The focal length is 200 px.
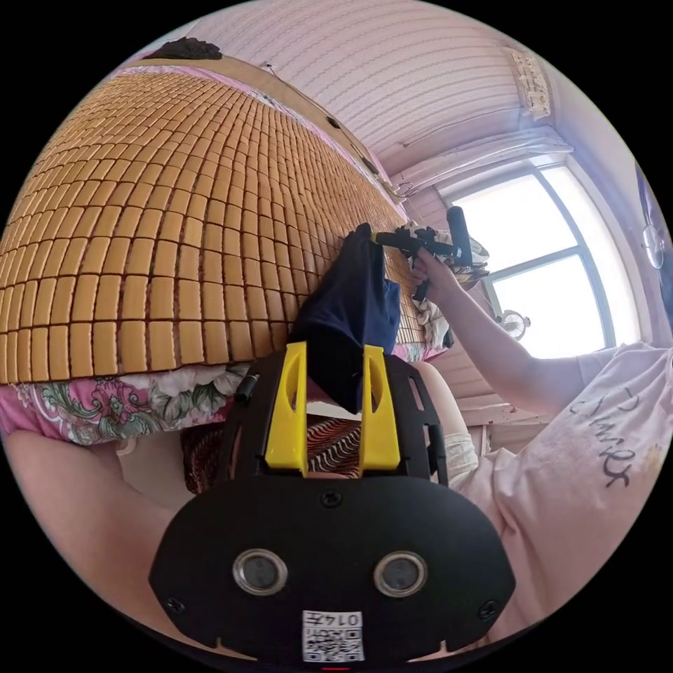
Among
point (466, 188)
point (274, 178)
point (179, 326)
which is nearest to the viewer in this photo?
point (179, 326)

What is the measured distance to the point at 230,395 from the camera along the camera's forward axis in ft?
0.523

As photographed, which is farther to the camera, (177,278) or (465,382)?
(465,382)

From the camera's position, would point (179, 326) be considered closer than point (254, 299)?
Yes

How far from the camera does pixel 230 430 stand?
2.65 inches

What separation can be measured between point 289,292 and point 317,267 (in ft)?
0.256

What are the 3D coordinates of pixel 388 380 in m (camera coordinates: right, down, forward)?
(0.024, 0.017, 0.093)

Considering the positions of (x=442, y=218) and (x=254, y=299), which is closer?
(x=254, y=299)

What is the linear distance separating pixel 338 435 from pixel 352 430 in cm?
3.1

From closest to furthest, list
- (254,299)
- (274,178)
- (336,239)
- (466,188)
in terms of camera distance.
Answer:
(254,299) < (274,178) < (336,239) < (466,188)

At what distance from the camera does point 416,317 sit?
1.996 feet

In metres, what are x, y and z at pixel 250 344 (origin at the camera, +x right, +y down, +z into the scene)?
(-0.081, 0.000, 0.170)

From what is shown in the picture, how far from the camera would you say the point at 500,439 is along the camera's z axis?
1.289 m

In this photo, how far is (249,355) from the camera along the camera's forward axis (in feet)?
0.546

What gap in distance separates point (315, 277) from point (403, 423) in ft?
0.783

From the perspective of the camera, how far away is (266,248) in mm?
211

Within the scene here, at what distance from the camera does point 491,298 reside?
1.415 m

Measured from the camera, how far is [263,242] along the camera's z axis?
0.679ft

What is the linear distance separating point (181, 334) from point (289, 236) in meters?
0.194

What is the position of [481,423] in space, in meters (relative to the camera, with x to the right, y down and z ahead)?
(1.176, 0.647, 1.292)

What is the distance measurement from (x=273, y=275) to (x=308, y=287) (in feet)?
0.177

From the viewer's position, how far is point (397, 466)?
61 millimetres

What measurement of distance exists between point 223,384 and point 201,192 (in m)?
0.211
